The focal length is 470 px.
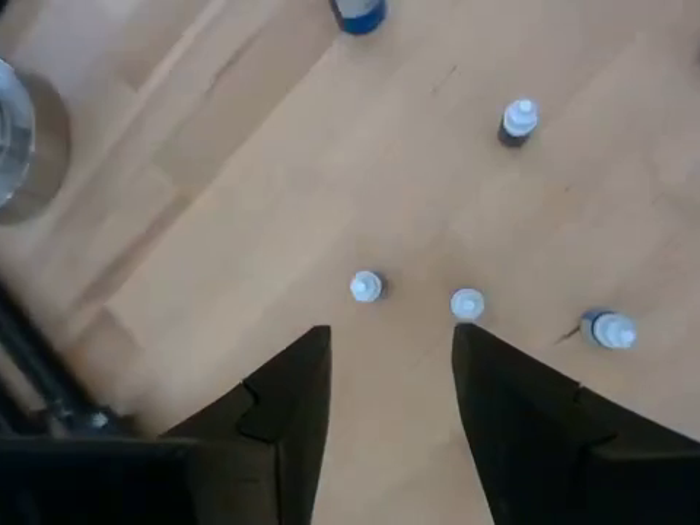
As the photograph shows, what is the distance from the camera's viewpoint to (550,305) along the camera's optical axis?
28.3cm

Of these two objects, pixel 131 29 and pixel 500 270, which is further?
pixel 131 29

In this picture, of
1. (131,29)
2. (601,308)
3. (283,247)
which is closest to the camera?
(601,308)

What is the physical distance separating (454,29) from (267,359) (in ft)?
0.922

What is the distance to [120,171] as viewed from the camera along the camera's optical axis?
34.2 cm

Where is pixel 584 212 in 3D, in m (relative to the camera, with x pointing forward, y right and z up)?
(0.281, 0.137, 0.030)

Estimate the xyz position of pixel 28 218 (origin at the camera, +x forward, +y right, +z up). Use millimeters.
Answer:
(355, -249, 34)

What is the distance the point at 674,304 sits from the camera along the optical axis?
0.886 feet

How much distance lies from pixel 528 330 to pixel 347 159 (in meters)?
0.155

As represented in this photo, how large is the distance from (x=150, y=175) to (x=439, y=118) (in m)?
0.205

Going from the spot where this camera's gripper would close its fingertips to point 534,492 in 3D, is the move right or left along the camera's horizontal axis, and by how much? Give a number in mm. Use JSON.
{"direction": "right", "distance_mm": 21}

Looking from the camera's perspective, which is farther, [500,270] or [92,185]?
[92,185]

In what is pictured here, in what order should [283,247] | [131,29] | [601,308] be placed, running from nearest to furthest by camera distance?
1. [601,308]
2. [283,247]
3. [131,29]

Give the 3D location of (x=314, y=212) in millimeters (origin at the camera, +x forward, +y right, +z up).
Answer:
(313, -24, 33)

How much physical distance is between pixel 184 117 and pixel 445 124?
0.182 meters

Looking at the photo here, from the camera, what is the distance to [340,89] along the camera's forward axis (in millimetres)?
312

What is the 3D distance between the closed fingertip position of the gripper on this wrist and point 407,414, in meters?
0.204

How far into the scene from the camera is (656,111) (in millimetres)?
275

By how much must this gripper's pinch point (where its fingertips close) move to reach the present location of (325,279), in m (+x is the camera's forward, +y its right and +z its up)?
(0.200, -0.023, 0.009)

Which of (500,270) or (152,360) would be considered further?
(152,360)

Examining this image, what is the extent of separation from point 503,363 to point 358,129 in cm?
24.8

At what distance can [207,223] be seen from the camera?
0.327 meters

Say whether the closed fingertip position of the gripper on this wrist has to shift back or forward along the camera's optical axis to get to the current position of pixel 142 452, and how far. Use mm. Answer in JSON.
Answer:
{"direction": "back", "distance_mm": 73}

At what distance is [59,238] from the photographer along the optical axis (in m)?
0.350

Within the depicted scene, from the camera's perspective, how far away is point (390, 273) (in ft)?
0.990

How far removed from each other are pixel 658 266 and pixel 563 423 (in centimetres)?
25.5

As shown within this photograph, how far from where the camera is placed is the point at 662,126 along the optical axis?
0.900 feet
